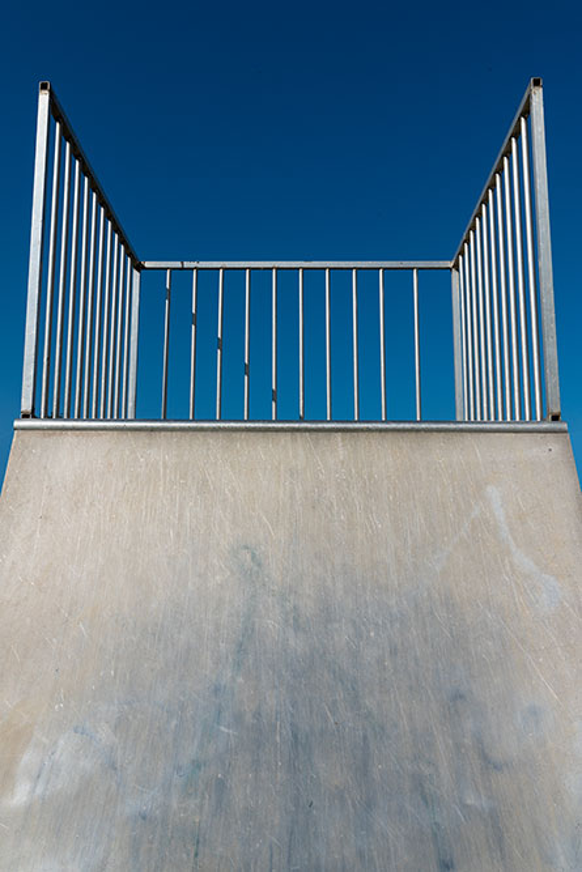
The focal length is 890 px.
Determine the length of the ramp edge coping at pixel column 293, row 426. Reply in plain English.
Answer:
Somewhere around 2.02 m.
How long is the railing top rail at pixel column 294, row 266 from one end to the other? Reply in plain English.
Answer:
My estimate is 1.61 m.
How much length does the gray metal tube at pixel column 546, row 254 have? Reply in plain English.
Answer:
close to 1.28 m
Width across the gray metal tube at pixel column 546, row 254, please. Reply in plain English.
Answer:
Looks like 0.05 m.
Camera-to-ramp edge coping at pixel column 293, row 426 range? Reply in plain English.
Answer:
Close to 3.23 m.
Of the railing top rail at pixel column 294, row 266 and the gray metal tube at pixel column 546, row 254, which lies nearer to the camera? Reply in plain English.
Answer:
The gray metal tube, it seems.
